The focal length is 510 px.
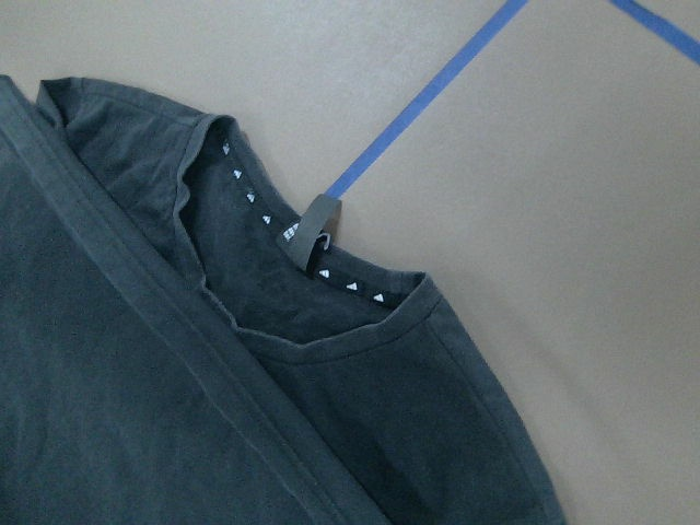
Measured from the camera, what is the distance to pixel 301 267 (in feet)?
1.080

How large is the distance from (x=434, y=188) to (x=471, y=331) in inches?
3.54

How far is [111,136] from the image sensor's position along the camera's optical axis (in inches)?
15.18

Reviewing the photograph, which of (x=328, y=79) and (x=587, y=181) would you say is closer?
(x=587, y=181)

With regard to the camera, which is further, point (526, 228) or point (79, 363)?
point (79, 363)

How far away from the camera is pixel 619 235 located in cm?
28.1

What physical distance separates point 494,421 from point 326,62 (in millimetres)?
252

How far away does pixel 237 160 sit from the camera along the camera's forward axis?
347 millimetres

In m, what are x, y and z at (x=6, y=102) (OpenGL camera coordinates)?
(-0.286, 0.131, -0.416)

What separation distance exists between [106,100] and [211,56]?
93mm

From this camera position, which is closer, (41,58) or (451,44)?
(451,44)

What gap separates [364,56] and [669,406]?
275 mm

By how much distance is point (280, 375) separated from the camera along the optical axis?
1.053ft

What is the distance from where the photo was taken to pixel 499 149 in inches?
11.99

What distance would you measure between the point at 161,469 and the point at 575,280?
287 millimetres

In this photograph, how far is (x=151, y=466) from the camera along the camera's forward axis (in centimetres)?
33.6

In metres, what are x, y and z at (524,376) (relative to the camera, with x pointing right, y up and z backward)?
(0.098, -0.066, -0.287)

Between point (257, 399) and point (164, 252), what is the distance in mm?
127

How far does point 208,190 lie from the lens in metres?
0.355

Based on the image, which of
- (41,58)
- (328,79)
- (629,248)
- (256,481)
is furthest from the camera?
(41,58)

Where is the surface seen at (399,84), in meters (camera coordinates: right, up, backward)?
(0.031, 0.114, -0.327)

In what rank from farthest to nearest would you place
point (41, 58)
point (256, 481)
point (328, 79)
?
point (41, 58) > point (328, 79) > point (256, 481)

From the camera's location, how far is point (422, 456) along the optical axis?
0.295 meters
